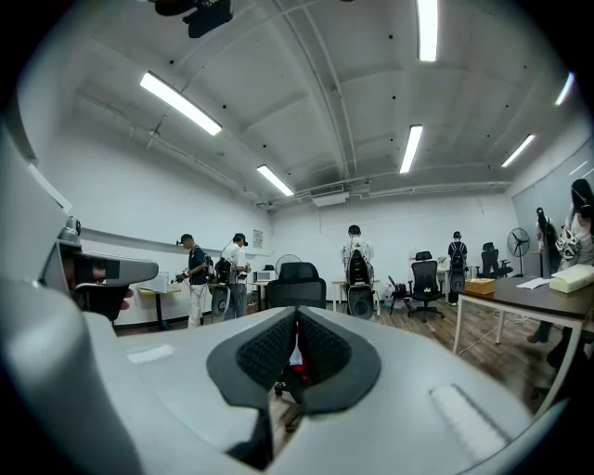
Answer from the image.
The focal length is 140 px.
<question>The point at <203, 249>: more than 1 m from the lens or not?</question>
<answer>Yes</answer>
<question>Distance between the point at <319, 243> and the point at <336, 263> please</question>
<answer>0.76 m</answer>
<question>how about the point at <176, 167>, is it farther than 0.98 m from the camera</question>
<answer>Yes</answer>
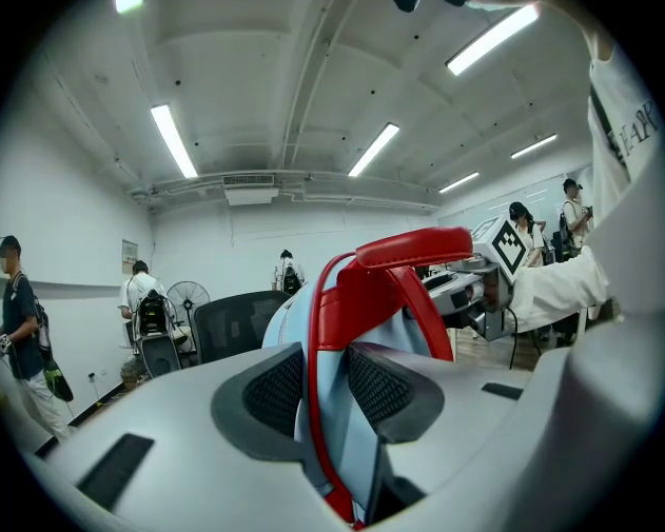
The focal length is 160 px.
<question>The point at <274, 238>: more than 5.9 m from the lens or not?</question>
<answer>No</answer>
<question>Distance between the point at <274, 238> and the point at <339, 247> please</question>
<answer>1.53 m</answer>
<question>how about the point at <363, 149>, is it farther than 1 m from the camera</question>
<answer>Yes</answer>
